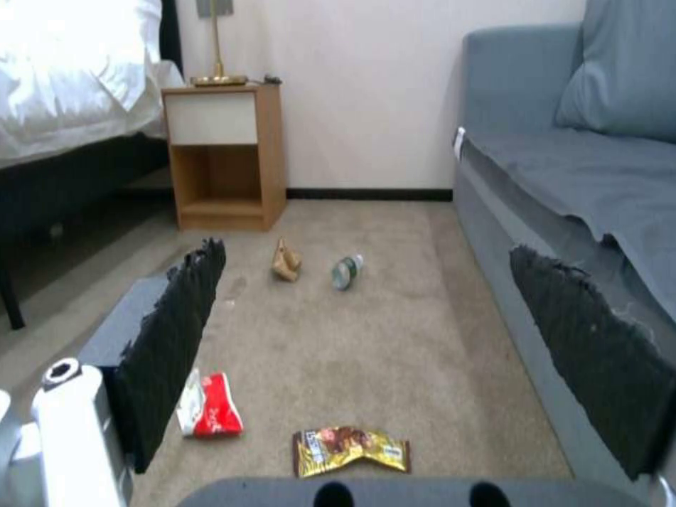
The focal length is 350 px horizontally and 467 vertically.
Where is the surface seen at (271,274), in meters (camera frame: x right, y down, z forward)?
(-0.221, 0.052, 1.153)

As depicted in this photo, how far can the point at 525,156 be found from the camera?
861 mm

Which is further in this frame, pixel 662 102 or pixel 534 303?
pixel 662 102

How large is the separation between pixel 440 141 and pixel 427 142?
0.06m

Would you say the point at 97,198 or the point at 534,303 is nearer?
the point at 534,303

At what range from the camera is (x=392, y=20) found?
5.112 feet

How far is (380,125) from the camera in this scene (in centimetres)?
166.7

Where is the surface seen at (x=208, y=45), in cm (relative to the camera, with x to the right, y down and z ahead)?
(-63.4, -76.6, 168.1)

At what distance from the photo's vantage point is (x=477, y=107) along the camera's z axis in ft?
4.76

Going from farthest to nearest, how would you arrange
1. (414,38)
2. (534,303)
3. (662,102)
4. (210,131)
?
(414,38) → (210,131) → (662,102) → (534,303)

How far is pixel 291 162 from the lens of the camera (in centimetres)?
176.3

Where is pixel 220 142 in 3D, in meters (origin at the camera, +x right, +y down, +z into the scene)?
(-0.469, -0.333, 1.375)

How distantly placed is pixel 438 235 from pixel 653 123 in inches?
26.90

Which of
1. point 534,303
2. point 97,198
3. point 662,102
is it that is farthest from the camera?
point 97,198

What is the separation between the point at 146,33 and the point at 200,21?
278 millimetres

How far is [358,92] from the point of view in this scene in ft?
5.40

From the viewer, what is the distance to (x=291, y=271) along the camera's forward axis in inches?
43.63

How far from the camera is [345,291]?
1.06 metres

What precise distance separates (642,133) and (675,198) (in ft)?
2.26

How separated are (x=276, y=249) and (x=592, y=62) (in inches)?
49.23

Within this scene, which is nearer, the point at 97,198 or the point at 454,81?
the point at 97,198

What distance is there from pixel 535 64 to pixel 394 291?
0.95m

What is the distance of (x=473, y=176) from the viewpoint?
1158 millimetres
